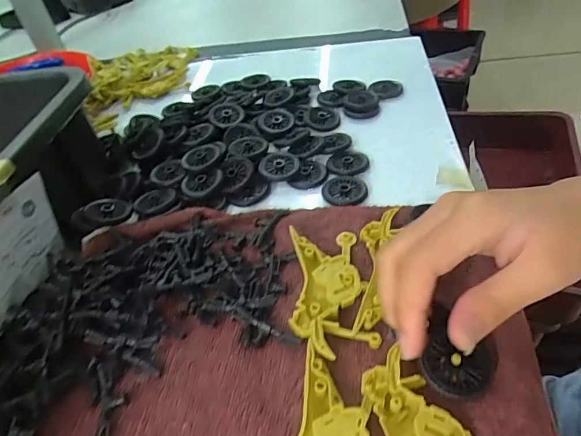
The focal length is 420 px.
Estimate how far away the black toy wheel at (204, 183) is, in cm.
37.6
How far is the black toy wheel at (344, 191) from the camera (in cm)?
36.1
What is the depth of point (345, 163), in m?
0.38
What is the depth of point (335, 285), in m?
0.28
